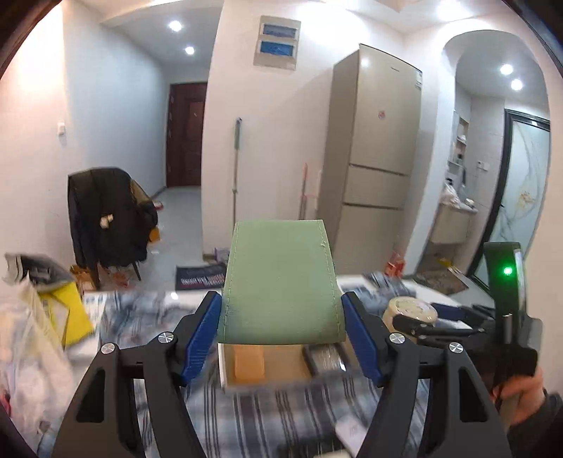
1. Assuming the pale green case @ (x=280, y=293) stays put, should the plaid cloth @ (x=259, y=423) be carried down or up in the picture to reach it?
Up.
2. From the camera's point of view, does the plaid cloth @ (x=259, y=423) need to move closer or farther to get to the pale green case @ (x=280, y=293)?
Closer.
3. Would the gripper, opening to 0.03 m, be too small for the pale green case @ (x=280, y=293)?
Yes.
